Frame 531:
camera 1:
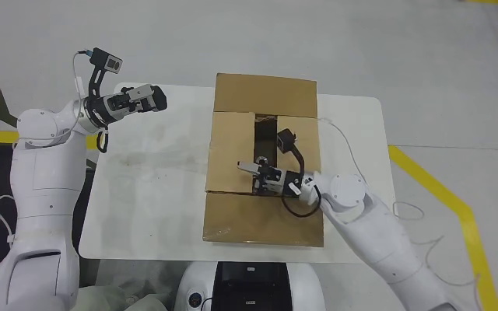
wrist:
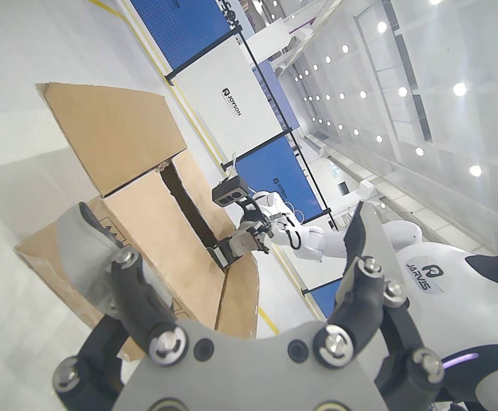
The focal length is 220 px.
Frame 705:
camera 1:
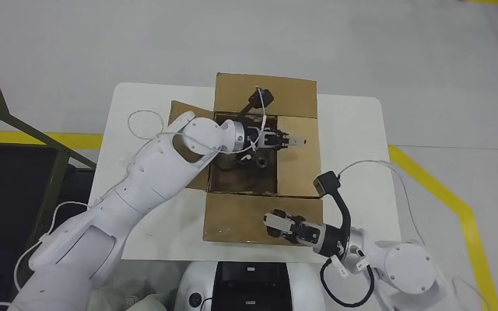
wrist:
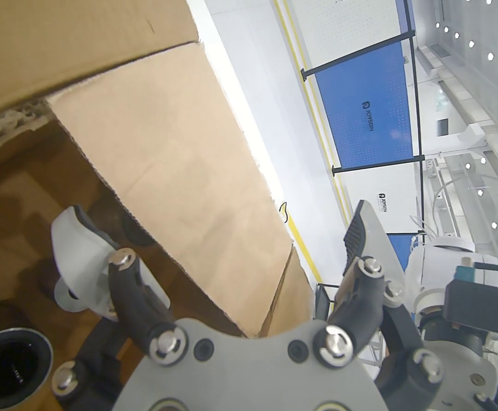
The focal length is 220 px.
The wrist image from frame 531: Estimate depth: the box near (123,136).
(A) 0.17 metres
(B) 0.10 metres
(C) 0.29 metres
(C) 0.29 metres
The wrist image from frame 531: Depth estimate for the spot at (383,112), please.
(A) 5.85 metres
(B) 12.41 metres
(A) 5.85 metres
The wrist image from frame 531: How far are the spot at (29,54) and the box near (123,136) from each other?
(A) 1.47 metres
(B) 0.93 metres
(A) 1.47 metres
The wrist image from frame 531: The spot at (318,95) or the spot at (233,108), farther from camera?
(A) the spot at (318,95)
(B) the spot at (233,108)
(A) the spot at (318,95)
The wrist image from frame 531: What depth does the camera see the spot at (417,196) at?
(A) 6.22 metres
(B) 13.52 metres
(A) 6.22 metres
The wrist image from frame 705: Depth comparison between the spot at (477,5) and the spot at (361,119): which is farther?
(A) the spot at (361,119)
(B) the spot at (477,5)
(B) the spot at (477,5)
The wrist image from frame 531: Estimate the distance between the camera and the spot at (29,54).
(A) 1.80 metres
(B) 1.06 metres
(B) 1.06 metres
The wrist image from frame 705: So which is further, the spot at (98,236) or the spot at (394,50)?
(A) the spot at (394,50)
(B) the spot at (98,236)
(A) the spot at (394,50)
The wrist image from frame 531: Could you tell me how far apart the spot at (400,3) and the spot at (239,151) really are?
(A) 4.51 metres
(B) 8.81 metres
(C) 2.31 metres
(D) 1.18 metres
(A) 4.51 metres
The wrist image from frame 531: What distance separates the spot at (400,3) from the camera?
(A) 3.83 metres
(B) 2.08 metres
(A) 3.83 metres
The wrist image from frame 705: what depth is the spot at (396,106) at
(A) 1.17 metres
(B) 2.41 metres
(B) 2.41 metres
